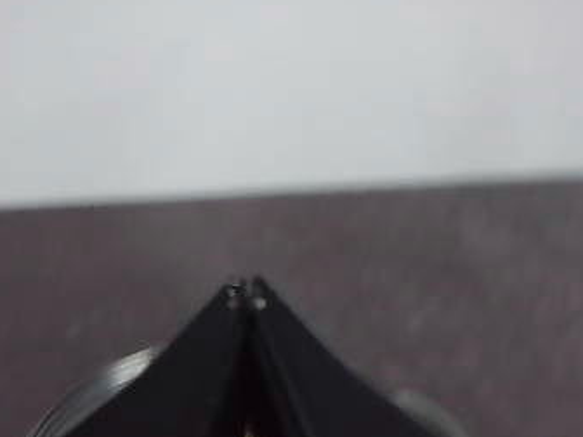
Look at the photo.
Depth estimate for the spot at [250, 229], please. In cm, please. A rough figure will do. Return JSON.
Answer: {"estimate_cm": 90}
Estimate, in the real 3D scene, the distance from the spot at [120, 13] to the spot at [250, 229]. In cm, please. A rough figure will do. Return JSON.
Answer: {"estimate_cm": 28}
I need to know: is the spot at [224, 370] nearer the camera than the spot at [351, 245] is? Return JSON.
Answer: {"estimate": true}
What's the distance from my viewpoint to the spot at [578, 2] in cm? A rough figure will do. Return JSON.
Answer: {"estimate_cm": 98}
From the camera's point of view, is the spot at [11, 118] more than 30 centimetres away? Return JSON.
Answer: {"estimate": true}
